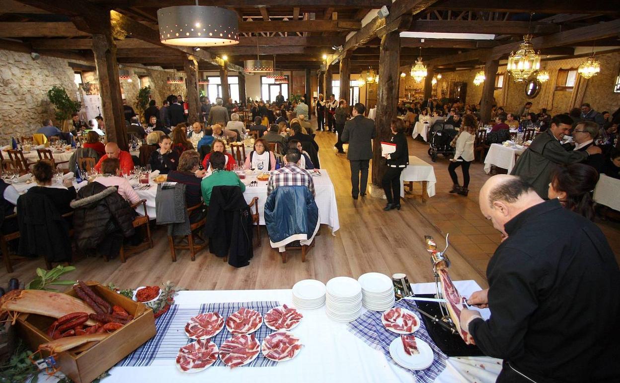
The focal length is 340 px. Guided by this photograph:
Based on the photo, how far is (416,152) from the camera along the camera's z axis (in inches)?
392

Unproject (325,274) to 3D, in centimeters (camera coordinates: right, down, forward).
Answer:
(16, 87, 358)

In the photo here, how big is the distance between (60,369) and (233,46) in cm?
1128

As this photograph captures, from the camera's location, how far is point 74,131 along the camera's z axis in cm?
933

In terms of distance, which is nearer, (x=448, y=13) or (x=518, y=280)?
(x=518, y=280)

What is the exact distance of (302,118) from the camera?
852 cm

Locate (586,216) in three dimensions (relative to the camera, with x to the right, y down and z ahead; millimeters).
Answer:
(1909, 169, 2350)

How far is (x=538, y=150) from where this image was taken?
3760 millimetres

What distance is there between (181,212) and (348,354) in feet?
8.75

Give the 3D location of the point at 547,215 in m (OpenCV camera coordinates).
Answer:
(0.79, 0.08, 1.14)

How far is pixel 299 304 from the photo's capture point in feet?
5.72

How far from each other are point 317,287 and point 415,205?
13.6 ft

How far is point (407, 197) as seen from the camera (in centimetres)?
592

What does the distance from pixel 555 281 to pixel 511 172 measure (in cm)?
381

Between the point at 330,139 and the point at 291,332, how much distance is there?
36.2ft

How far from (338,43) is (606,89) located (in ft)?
28.1

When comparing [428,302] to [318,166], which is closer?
[428,302]

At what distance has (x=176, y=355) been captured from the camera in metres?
1.47

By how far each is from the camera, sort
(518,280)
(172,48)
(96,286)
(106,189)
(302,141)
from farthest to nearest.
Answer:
(172,48)
(302,141)
(106,189)
(96,286)
(518,280)

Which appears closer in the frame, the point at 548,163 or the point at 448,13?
the point at 548,163

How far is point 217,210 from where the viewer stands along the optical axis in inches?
137

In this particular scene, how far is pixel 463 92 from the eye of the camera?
19016 mm

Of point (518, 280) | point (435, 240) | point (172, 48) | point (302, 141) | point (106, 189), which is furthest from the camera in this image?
point (172, 48)
